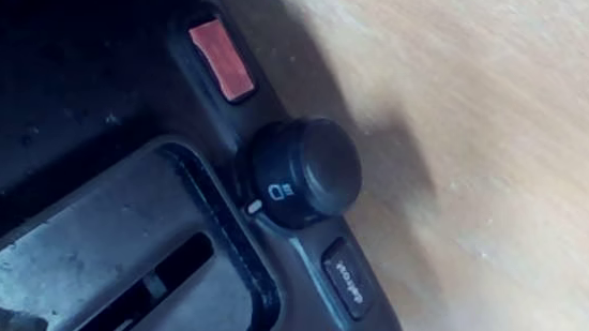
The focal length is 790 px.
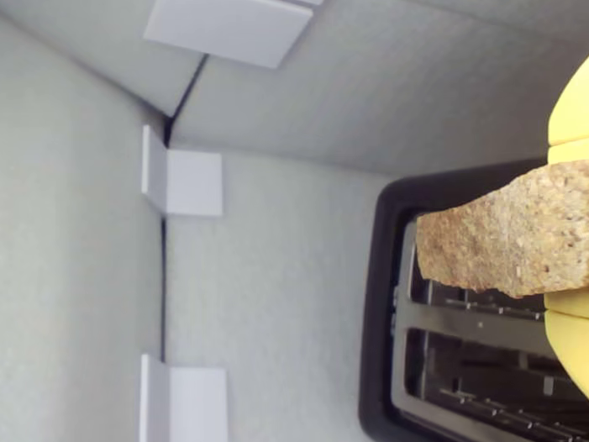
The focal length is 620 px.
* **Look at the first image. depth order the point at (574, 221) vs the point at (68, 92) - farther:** the point at (574, 221)
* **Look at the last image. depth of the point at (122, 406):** 47.8 centimeters
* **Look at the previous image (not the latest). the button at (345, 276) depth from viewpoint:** 28.8 centimeters
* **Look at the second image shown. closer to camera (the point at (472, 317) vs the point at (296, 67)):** the point at (472, 317)
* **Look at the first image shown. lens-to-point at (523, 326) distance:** 32.4 centimeters
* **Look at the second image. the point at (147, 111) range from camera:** 63.1 centimeters
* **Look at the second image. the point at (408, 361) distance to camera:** 54.5 centimeters
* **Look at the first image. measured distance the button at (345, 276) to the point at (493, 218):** 6.7 centimeters
